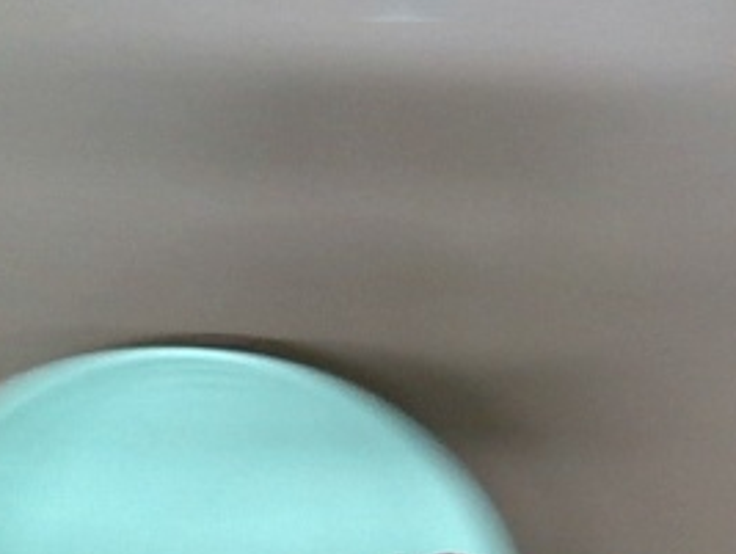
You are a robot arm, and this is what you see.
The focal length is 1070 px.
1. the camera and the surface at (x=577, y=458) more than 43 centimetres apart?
no
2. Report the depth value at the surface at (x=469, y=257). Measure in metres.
0.329 metres
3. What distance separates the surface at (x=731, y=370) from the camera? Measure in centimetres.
33.2 centimetres
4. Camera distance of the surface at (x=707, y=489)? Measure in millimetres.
344 millimetres
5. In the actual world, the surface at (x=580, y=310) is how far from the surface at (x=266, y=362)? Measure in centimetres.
9.7 centimetres
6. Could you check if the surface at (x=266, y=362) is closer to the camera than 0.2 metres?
no
